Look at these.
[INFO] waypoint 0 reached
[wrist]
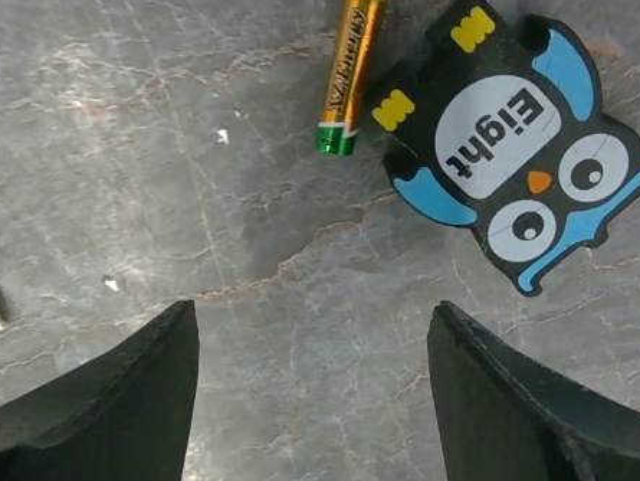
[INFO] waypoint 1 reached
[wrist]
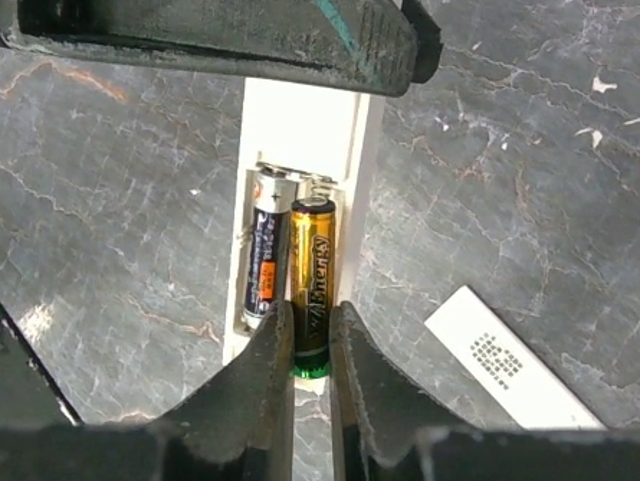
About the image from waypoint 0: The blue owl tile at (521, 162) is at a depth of 151 mm.
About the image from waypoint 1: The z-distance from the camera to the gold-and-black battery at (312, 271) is 140 mm.
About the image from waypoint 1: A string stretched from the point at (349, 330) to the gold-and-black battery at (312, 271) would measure 23 mm.
